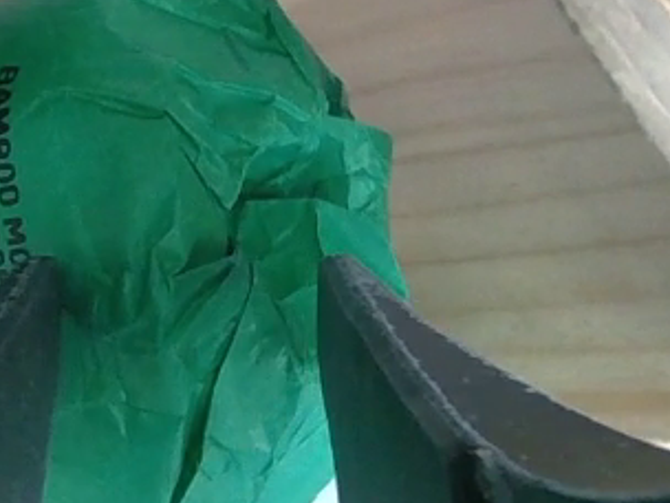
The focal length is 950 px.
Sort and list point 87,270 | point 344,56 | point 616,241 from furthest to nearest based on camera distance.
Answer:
point 344,56 > point 616,241 > point 87,270

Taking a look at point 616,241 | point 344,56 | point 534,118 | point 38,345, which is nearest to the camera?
point 38,345

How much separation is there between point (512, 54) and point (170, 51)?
135mm

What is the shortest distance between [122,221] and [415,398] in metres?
0.062

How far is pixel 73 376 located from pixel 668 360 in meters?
0.128

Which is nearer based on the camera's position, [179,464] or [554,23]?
[179,464]

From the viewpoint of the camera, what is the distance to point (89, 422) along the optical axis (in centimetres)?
14.1

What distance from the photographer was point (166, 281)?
5.36 inches

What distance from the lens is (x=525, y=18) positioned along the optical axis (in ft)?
0.845

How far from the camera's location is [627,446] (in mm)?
81

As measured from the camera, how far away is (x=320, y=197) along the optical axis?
0.151 metres

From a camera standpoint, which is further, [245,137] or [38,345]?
[245,137]

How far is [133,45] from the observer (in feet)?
0.459

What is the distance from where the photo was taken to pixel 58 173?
137 millimetres

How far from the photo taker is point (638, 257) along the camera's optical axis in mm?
221

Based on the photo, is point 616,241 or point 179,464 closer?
point 179,464

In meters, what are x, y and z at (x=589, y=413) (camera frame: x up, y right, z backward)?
(-0.034, 0.053, -0.216)

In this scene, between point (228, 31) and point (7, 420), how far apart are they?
78mm

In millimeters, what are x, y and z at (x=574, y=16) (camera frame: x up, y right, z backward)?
(17, 17, -70)

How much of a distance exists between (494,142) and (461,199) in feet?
0.056

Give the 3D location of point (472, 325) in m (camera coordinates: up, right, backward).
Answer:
(-0.017, 0.032, -0.236)

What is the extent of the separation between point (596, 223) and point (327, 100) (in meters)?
0.092

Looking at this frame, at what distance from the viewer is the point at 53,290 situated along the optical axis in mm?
129
